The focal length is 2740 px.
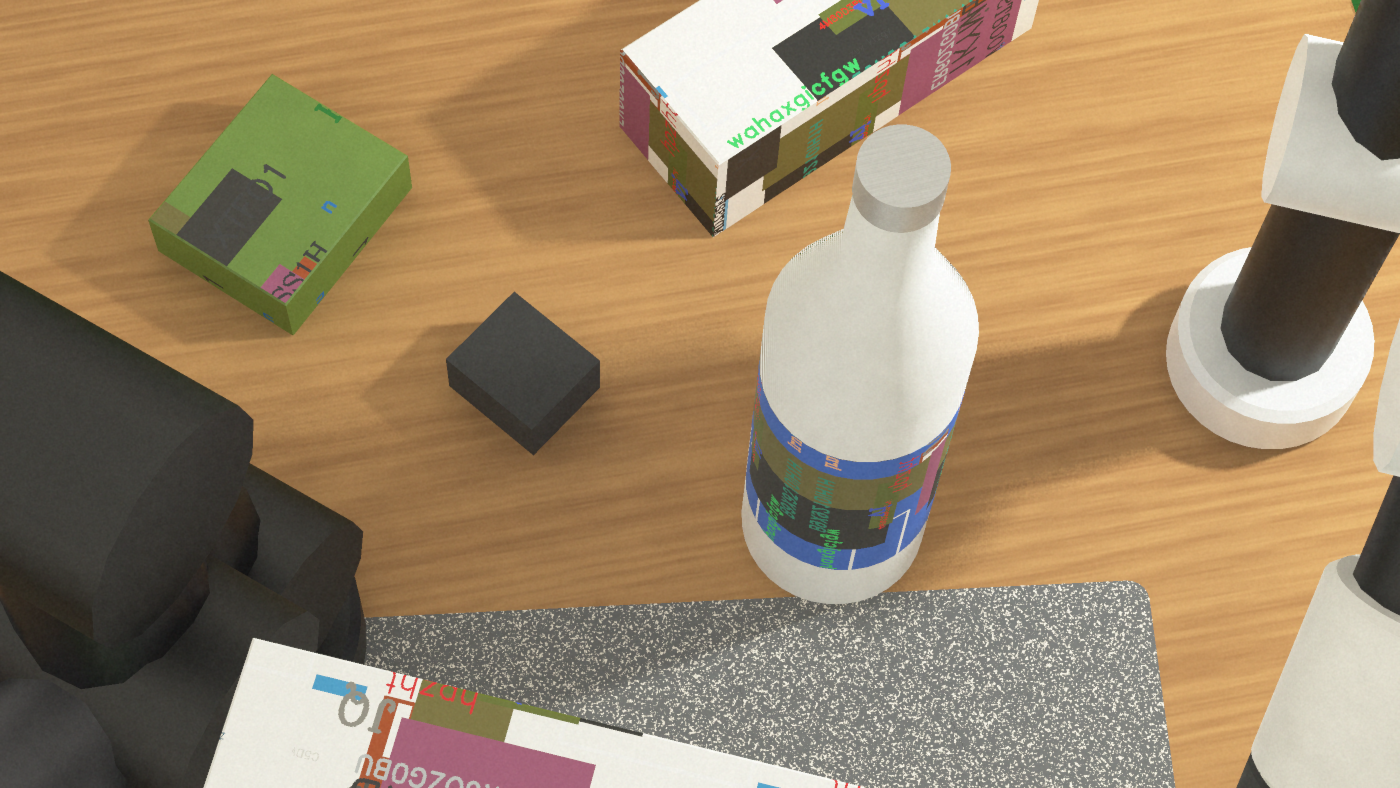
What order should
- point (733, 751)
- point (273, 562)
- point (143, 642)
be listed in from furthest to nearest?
point (733, 751), point (273, 562), point (143, 642)

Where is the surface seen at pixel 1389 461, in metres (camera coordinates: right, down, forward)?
(0.201, 0.020, 0.799)

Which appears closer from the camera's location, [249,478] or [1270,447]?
[249,478]

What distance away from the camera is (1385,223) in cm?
99.2

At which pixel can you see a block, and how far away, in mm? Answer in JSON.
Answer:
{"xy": [523, 373], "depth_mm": 1135}

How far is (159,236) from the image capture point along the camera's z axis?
1165mm

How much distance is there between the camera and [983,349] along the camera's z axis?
3.858 feet

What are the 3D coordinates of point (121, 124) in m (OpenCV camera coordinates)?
(-0.255, -0.119, 1.208)

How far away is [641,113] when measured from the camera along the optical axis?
46.43 inches

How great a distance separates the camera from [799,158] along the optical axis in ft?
3.890

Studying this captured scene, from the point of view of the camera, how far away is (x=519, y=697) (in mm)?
1105

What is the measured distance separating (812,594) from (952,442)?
0.095 meters

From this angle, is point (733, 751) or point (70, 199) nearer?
point (733, 751)

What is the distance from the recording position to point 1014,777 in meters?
1.097

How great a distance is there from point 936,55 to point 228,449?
1.495ft

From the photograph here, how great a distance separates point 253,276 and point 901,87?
29.2 cm

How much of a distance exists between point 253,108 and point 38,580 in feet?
1.329

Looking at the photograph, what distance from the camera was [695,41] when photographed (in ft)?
3.799
